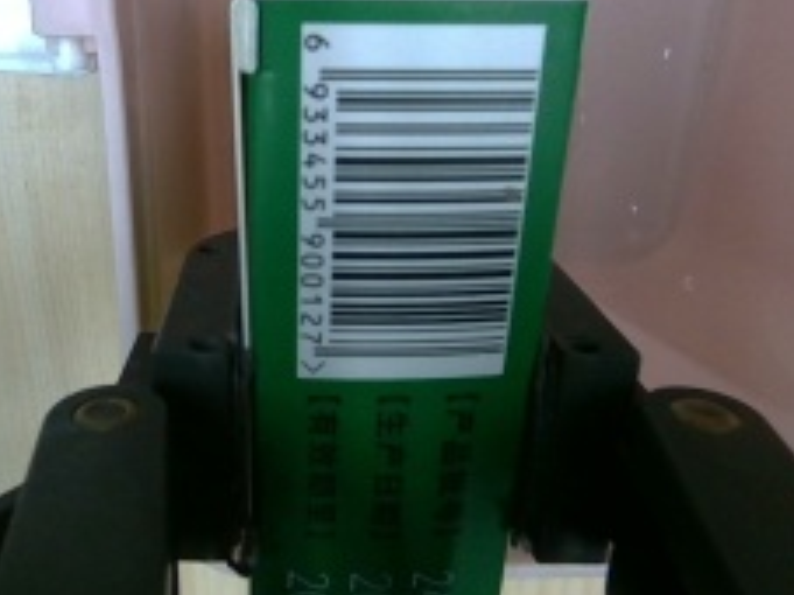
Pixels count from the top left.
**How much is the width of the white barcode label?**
about 0.021 metres

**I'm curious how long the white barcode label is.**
about 0.034 metres

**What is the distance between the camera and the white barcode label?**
about 0.068 metres

